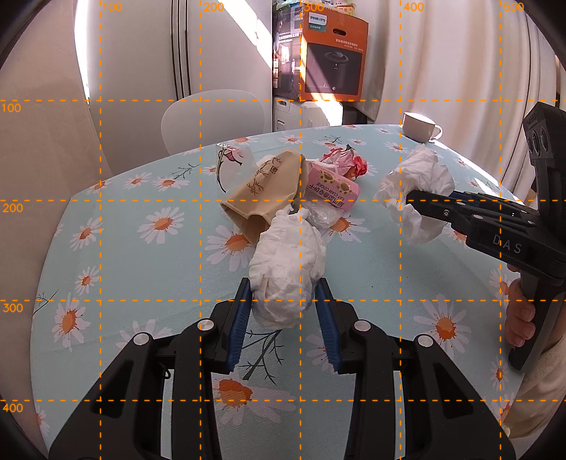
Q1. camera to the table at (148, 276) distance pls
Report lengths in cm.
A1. 17.3 cm

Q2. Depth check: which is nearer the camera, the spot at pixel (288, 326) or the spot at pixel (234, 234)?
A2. The spot at pixel (288, 326)

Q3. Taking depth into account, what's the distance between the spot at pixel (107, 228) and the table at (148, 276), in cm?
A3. 12.3 cm

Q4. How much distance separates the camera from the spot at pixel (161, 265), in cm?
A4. 18.4 cm

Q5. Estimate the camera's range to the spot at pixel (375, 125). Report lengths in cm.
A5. 56.3 cm

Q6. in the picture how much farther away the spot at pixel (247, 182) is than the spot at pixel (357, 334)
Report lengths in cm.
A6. 10.8 cm

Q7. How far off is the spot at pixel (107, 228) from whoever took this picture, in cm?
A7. 21.8 cm

